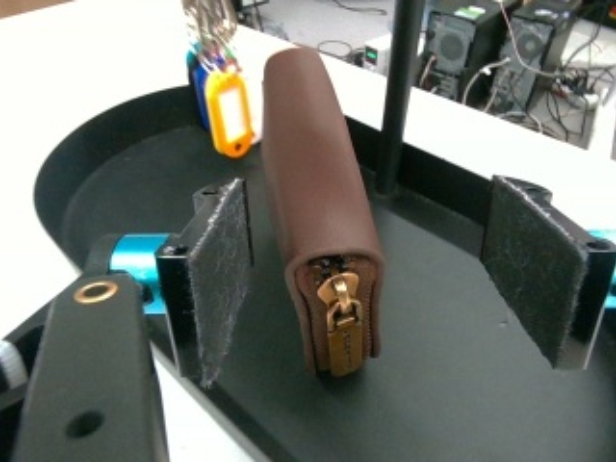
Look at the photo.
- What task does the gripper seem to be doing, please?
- It seems to be lining up its open jaws to pick up the item between them.
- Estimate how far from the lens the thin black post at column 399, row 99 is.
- 18.8 cm
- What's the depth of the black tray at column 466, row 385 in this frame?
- 15.6 cm
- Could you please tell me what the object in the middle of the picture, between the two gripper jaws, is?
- It is a brown pouch with a brass-coloured zip pull at its near end.
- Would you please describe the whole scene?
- A gripper with dark padded jaws is open around a brown zipped pouch standing in a black, rounded tray on a white surface. Behind the pouch are some keys with coloured tags and a thin black post. In the background, computer equipment and tangled cables can be seen on the floor.
